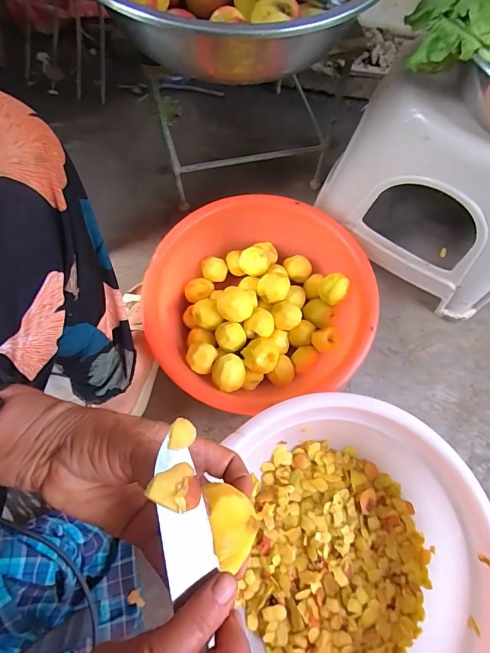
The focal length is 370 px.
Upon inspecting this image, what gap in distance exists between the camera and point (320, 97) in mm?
833

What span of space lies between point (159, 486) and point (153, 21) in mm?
383

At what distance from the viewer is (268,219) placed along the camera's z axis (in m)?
0.64

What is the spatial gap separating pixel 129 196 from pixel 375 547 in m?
0.75

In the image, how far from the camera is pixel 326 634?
49.2 centimetres

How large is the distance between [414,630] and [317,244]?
1.865 feet

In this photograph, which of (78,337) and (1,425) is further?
(78,337)

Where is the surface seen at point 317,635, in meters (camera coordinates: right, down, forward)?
(0.094, 0.389, 0.491)

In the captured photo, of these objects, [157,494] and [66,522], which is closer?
[157,494]

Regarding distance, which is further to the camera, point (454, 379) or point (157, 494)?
point (454, 379)

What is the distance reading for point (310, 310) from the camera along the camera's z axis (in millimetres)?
636

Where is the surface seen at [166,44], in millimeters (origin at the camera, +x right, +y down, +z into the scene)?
(-82, -297, 370)

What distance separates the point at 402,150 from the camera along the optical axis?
1.529 ft

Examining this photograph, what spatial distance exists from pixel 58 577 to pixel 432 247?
2.591 feet

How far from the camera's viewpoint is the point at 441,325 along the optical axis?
2.192ft

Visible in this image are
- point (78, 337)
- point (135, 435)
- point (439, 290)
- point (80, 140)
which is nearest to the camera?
point (135, 435)

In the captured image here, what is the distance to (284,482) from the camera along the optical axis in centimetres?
57.0

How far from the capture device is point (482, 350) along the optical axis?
0.65 metres

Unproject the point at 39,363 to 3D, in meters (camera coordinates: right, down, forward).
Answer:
(-0.181, 0.032, 0.339)

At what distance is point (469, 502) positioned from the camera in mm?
456

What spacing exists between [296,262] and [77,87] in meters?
0.67

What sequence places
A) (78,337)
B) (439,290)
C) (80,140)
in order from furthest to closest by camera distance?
(80,140), (439,290), (78,337)

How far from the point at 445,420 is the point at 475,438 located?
0.174 ft
